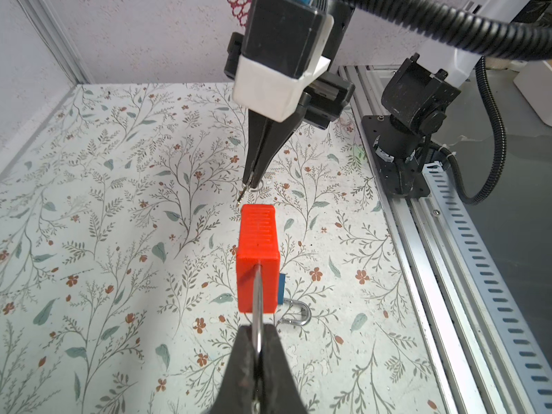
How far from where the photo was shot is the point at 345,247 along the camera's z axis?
1.176 feet

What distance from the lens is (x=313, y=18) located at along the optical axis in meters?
0.093

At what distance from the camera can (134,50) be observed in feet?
1.924

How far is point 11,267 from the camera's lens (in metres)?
0.315

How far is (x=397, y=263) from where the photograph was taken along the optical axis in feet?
1.145

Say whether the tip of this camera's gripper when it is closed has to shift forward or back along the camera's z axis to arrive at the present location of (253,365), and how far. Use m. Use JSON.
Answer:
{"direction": "back", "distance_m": 0.022}

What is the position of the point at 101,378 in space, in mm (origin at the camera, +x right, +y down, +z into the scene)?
(-203, 188, 255)

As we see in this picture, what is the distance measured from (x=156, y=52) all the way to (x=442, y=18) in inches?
28.06

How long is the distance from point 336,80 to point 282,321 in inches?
10.11

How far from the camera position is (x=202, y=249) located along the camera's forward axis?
345mm

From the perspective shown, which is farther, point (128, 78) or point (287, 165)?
point (128, 78)

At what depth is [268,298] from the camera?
115 mm

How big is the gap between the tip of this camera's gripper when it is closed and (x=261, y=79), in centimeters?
10.8

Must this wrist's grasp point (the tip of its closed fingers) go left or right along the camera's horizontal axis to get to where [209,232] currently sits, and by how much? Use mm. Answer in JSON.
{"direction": "left", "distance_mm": 99}

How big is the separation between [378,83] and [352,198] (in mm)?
362

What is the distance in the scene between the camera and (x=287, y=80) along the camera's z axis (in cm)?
10.7

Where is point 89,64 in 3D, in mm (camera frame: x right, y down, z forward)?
(-521, -375, 602)

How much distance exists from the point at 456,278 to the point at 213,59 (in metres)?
0.689

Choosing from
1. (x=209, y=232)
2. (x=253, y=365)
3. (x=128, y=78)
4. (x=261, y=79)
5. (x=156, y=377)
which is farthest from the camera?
(x=128, y=78)

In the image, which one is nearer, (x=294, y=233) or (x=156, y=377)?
(x=156, y=377)

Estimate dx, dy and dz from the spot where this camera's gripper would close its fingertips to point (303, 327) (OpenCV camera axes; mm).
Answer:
(42, 92, 203)

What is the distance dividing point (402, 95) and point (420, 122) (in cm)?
4.7

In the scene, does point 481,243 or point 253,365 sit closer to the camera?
point 253,365

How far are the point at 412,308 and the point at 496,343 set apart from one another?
0.089 metres

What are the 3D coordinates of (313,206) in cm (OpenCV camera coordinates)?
(5.9, -0.1, 39.6)

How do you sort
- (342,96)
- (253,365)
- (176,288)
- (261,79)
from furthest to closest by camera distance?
1. (176,288)
2. (342,96)
3. (261,79)
4. (253,365)

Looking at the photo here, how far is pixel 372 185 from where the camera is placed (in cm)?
42.5
